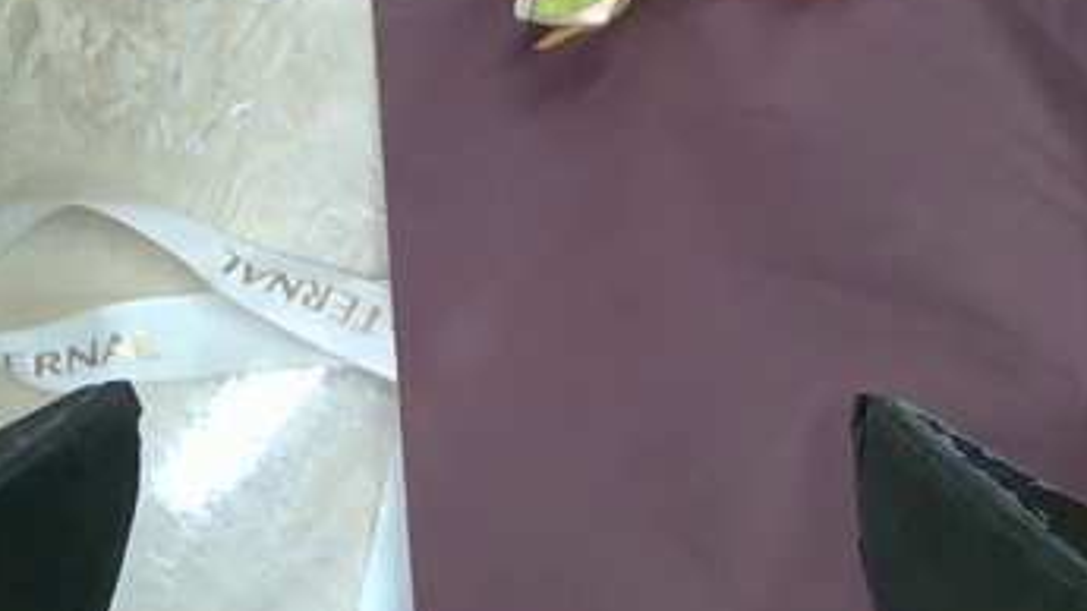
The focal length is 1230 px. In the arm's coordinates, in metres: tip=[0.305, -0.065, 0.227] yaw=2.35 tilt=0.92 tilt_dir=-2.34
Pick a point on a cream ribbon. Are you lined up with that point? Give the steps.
Cream ribbon: pixel (275, 313)
Where the gripper would land if lowered straight down: (538, 354)
Offset right in the image ~ -0.075 m
Offset up in the image ~ 0.012 m
Image right, in the arm's axes = (cos(yaw), sin(yaw)) = (cos(2.35), sin(2.35)) = (-0.703, 0.711)
Image up, in the arm's axes = (-sin(yaw), cos(yaw)) = (-0.711, -0.703)
Move = offset right * image right + offset up * image up = -0.075 * (-0.703, 0.711) + 0.012 * (-0.711, -0.703) = (0.044, -0.062) m
New position = tip + move = (0.305, -0.065) + (0.044, -0.062) = (0.349, -0.127) m
Length of the move = sqrt(0.044**2 + (-0.062)**2) = 0.076 m
Lined up (within 0.02 m)? 0.076 >= 0.02, so no
